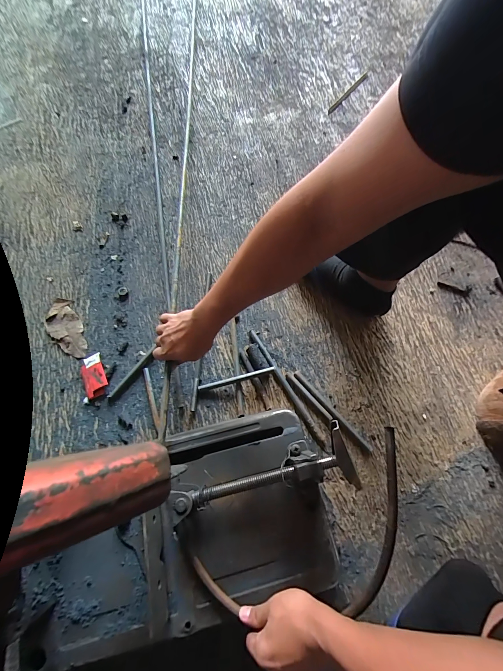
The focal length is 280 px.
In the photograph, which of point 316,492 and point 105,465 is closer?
point 105,465

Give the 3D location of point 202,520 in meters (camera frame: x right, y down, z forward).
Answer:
(-0.072, 0.272, 0.413)

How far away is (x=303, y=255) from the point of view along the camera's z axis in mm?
293

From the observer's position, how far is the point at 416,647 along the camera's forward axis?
0.772 feet

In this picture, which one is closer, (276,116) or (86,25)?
(276,116)

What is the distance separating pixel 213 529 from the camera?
0.414 meters

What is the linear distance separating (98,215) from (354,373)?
0.702m

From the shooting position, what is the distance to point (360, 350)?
58.2 cm

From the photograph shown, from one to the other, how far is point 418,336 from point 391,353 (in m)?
0.075

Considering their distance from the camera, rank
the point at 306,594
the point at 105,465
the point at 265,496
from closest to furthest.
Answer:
the point at 105,465
the point at 306,594
the point at 265,496

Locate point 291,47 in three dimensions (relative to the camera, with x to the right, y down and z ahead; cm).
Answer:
(13.0, -93.6, 90.9)

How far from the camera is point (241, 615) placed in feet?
1.185

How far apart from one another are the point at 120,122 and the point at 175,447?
895mm

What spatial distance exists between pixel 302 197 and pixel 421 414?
0.485 m

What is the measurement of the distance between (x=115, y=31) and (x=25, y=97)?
408mm

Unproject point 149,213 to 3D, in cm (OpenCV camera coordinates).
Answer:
(-25.1, -30.0, 68.8)

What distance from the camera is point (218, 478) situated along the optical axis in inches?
17.30

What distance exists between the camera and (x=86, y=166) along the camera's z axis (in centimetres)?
74.3

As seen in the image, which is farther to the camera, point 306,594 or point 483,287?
point 483,287

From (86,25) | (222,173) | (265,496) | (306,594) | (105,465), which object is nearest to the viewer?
(105,465)

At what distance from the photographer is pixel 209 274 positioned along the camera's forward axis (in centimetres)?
62.3

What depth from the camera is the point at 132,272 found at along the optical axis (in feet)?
2.079

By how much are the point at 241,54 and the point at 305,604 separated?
1.323m
